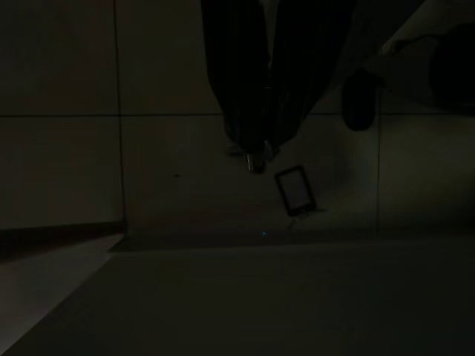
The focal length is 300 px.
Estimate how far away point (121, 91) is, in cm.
65.3
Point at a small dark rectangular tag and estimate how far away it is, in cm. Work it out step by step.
Pixel: (295, 191)
Opposite edges: (287, 169), (303, 213)
Size in pixels = √((303 - 287)² + (213 - 169)²) = 47 px
True size ≈ 10.3 cm
Distance = focal length · true size / size in pixels = 300 · 10.3 / 47 = 65.7 cm
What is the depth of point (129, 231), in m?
0.672
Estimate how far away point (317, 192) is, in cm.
66.4
